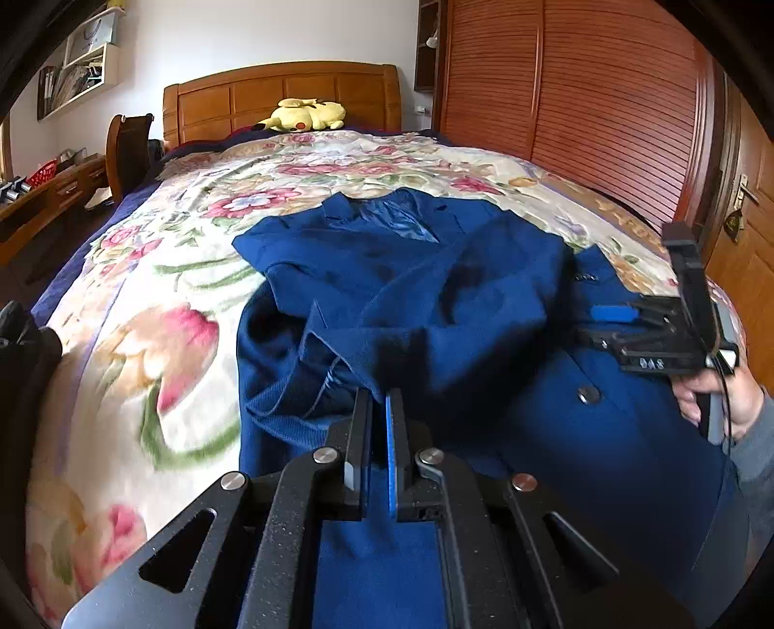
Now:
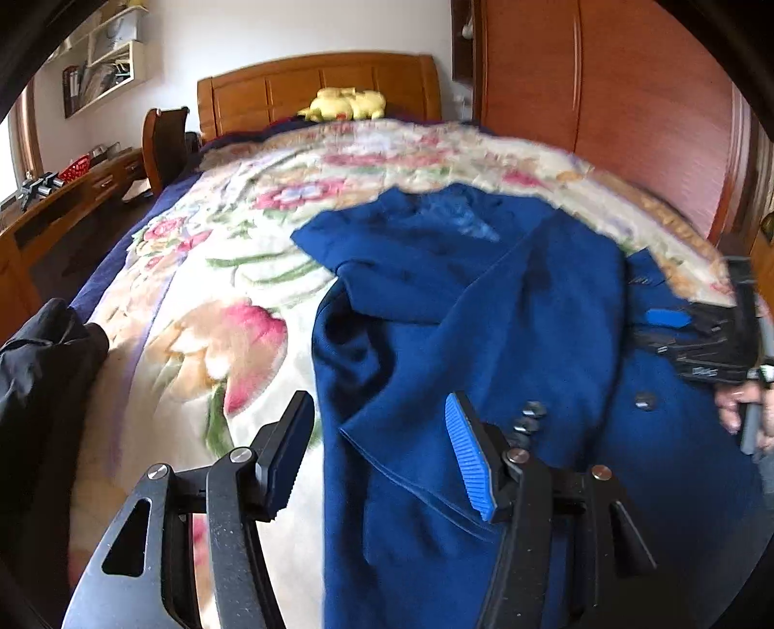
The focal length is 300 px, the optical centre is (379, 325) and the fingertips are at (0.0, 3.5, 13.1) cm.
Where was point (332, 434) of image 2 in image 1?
[249, 431]
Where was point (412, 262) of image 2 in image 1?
[340, 263]
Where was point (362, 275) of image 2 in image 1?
[288, 277]
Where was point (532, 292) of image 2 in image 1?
[460, 289]
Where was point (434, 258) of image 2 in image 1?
[364, 260]
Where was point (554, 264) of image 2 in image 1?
[490, 263]
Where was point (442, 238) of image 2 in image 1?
[378, 241]
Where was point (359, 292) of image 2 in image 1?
[284, 293]
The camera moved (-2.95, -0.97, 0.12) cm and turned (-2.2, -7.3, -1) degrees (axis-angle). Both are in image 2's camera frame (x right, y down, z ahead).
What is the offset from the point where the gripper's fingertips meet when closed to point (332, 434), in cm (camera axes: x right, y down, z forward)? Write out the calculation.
Match in image 1: (249, 431)
Lens distortion: too large to triangulate
Estimated depth: about 16.6 cm
Right of the camera: about -2.7 cm
Down from the camera: about 6.4 cm
Offset = (right, down, depth) - fingertips = (-2.7, 6.4, 16.6) - (0.0, 3.5, 13.1) = (-2.7, 2.9, 3.5) cm
Would closing now pinch that exact spot? no
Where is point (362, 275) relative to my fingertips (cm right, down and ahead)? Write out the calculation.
Match in image 1: (288, 277)
Lens distortion: too large to triangulate
Estimated depth: about 23.6 cm
Right of the camera = (x - centre x) * depth / focal length = (362 - 379) * 23.6 / 300 = -1.3 cm
Down from the camera = (y - centre y) * depth / focal length = (275 - 325) * 23.6 / 300 = -3.9 cm
Offset = (right, down, depth) - fingertips = (-1.3, -3.9, 23.6) - (0.0, 3.5, 13.1) = (-1.3, -7.4, 10.5) cm
Would closing now pinch that exact spot? no
